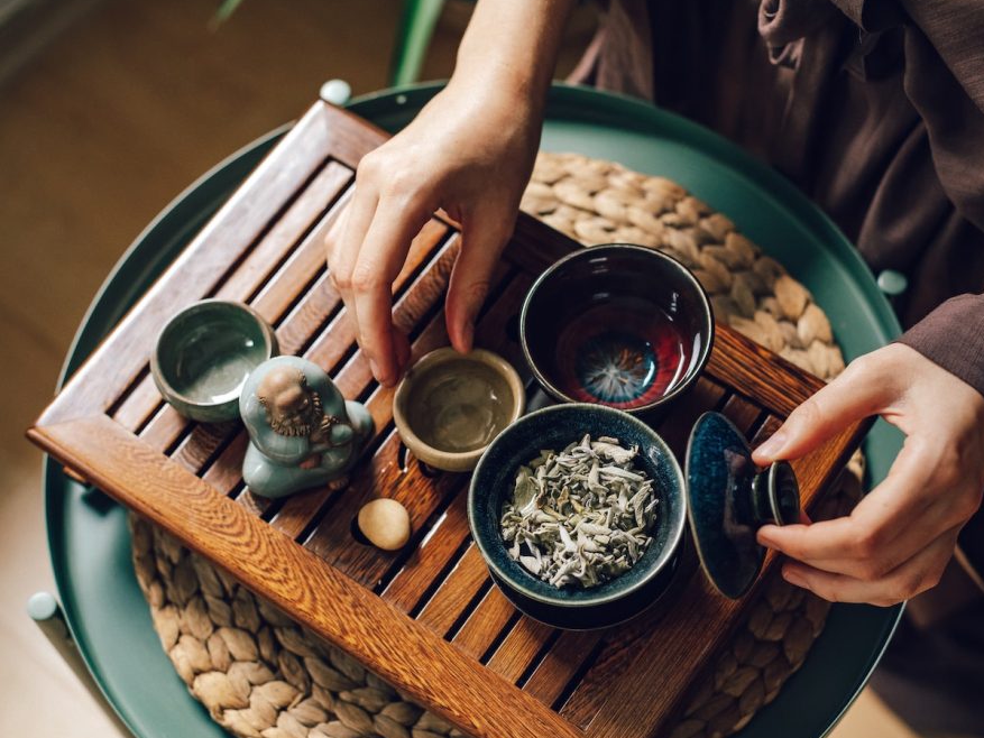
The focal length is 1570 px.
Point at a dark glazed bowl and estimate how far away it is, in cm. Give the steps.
Pixel: (573, 598)
Opposite edges: (532, 414), (624, 620)
Size in the image = √((624 - 532)² + (620 - 414)²) = 226 px
Real size ≈ 10.1 cm
Distance = focal length × real size / size in the image = 1570 × 10.1 / 226 = 70.2 cm
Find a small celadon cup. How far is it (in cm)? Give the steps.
Pixel: (457, 406)
Opposite edges: (403, 441), (513, 368)
Size in the image = √((513 - 403)² + (441 - 368)²) = 132 px
Real size ≈ 6.3 cm
Distance = focal length × real size / size in the image = 1570 × 6.3 / 132 = 74.9 cm
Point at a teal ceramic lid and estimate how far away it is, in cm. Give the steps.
Pixel: (734, 504)
Opposite edges: (720, 414), (744, 592)
Size in the image = √((744 - 720)² + (592 - 414)²) = 180 px
Real size ≈ 7.9 cm
Distance = focal length × real size / size in the image = 1570 × 7.9 / 180 = 68.9 cm
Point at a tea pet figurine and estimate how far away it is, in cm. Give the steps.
Pixel: (299, 429)
Opposite edges: (282, 357), (312, 486)
Size in the image = √((312 - 282)² + (486 - 357)²) = 132 px
Real size ≈ 6.0 cm
Distance = focal length × real size / size in the image = 1570 × 6.0 / 132 = 71.4 cm
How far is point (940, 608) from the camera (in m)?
1.029
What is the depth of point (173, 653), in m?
0.785
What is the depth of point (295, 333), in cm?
78.1
